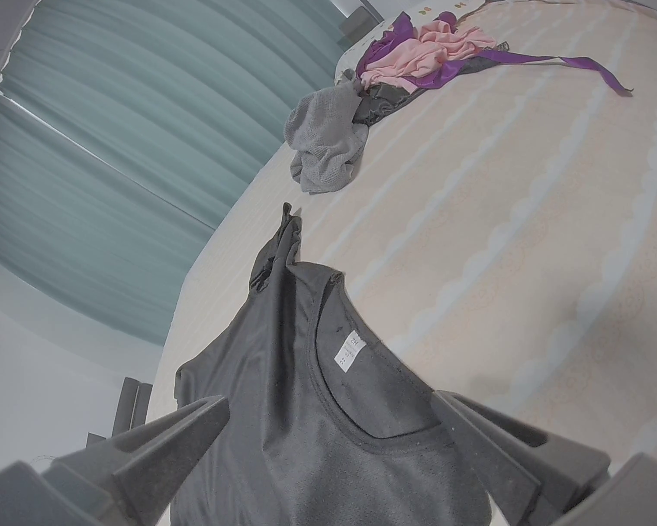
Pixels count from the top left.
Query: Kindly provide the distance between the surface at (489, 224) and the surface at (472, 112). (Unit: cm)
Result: 18
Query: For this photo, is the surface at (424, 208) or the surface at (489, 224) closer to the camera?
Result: surface at (489, 224)
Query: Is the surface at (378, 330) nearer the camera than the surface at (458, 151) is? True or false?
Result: True
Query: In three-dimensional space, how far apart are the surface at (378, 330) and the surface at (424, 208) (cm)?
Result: 12
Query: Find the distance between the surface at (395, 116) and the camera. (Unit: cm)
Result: 36
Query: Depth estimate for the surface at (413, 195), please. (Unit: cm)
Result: 23
